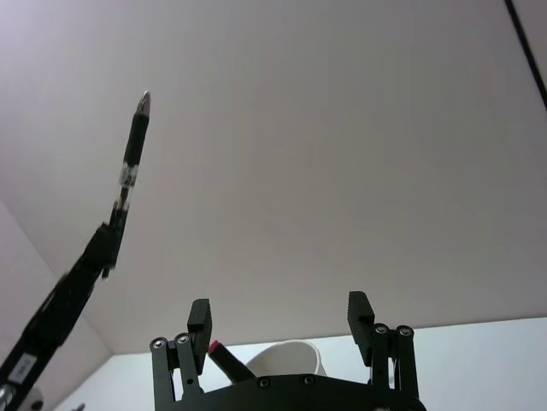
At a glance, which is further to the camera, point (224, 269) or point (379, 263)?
point (224, 269)

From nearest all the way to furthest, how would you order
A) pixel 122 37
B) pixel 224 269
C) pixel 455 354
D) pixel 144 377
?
pixel 455 354, pixel 122 37, pixel 224 269, pixel 144 377

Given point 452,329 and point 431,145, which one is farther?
point 452,329

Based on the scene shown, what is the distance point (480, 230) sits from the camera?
319 mm

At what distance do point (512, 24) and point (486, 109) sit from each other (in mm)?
61

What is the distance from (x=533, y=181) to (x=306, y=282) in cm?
27.9

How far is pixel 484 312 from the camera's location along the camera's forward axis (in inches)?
13.99

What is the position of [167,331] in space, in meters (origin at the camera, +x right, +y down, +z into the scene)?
(-0.220, 0.269, 0.716)

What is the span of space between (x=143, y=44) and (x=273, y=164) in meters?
0.21

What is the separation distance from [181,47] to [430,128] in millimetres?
278

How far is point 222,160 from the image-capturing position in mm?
432

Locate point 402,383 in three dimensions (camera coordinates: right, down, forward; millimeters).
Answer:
(50, 66, 125)

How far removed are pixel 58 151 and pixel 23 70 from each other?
133 millimetres

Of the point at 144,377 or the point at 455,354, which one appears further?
the point at 144,377

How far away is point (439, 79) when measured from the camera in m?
0.28

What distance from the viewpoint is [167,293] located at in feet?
2.10

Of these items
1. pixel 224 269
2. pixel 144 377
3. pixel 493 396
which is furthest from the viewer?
pixel 144 377

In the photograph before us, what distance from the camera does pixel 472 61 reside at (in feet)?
0.86

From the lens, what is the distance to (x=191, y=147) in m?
0.45

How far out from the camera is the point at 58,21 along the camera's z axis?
0.45 metres

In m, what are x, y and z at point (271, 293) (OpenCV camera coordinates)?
(0.001, 0.130, 0.503)

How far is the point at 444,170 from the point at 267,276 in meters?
0.28

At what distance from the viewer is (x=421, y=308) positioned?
0.39 metres
